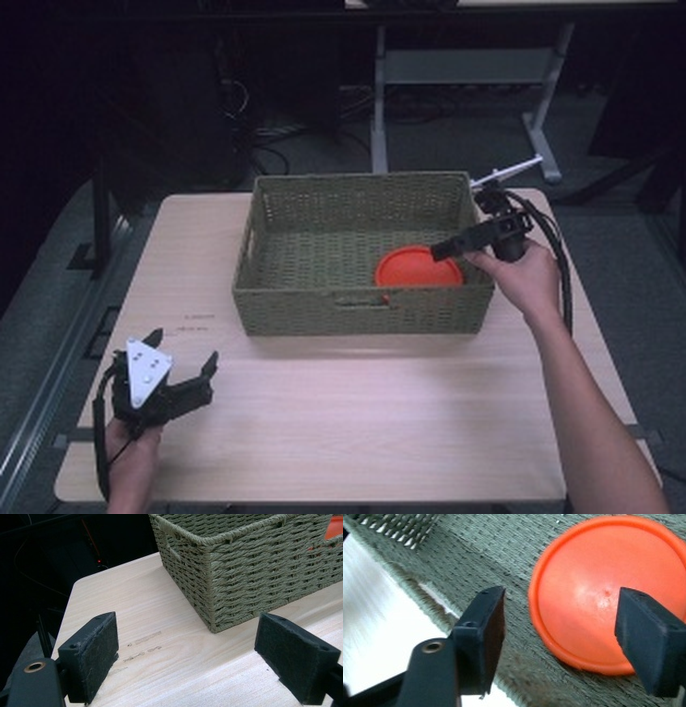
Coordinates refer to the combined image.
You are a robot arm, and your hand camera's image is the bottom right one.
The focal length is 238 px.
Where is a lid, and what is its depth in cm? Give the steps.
Location: (601, 576)
Endpoints: (544, 643), (682, 540)
Apparent size = √((682 − 544)² + (643 − 540)²) = 172 px
Actual size ≈ 14.8 cm
Distance = focal length × actual size / apparent size = 238 × 14.8 / 172 = 20.5 cm
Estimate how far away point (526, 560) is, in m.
0.28
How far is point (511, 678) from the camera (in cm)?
11.4
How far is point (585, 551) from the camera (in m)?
0.23
